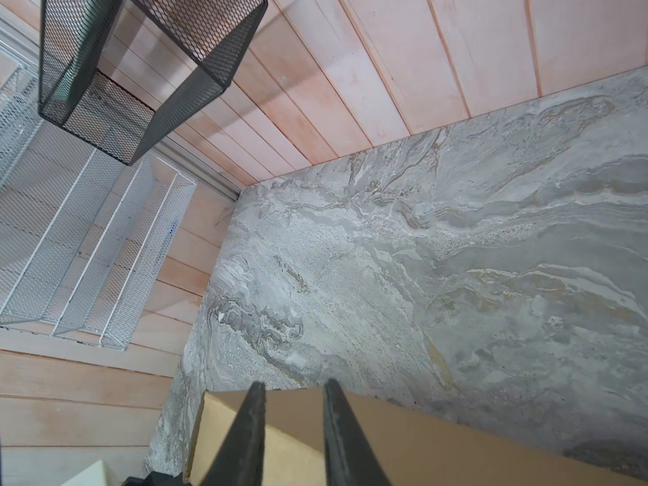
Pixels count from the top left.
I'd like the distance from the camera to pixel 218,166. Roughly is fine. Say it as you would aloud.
twenty-six inches
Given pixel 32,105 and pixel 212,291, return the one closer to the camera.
pixel 32,105
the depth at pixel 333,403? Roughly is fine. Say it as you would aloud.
three inches
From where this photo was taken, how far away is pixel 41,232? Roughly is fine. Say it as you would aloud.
eighteen inches
